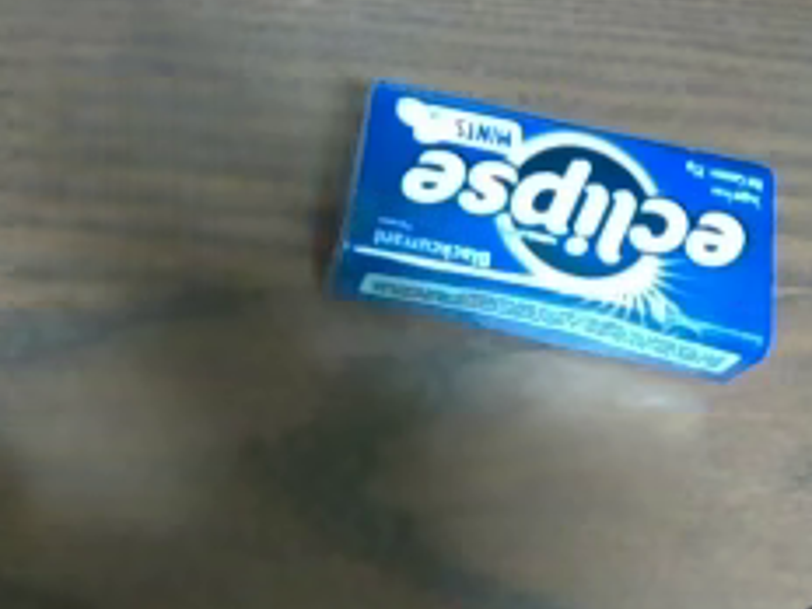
Compared with the right side of the image, does the left side show more or less of the blue mint box seen at 568,236?
less

Tapping the blue mint box seen at 568,236 on its right edge sends it which way, away from the centre or toward the centre of the image?
toward the centre

